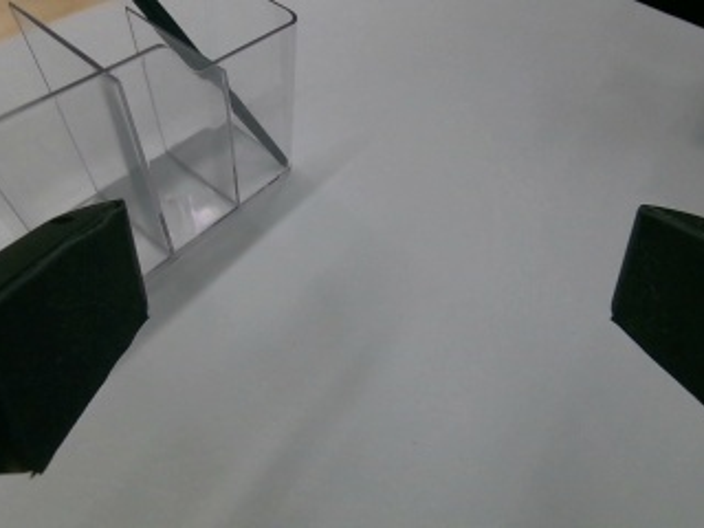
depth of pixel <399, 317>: 8.7 inches
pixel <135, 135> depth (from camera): 6.3 inches
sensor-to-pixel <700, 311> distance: 2.9 inches
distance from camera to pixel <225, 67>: 6.9 inches
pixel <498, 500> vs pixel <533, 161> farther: pixel <533, 161>
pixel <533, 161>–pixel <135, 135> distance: 8.9 inches
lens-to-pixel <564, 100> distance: 13.0 inches
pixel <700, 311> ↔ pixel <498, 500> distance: 5.3 inches
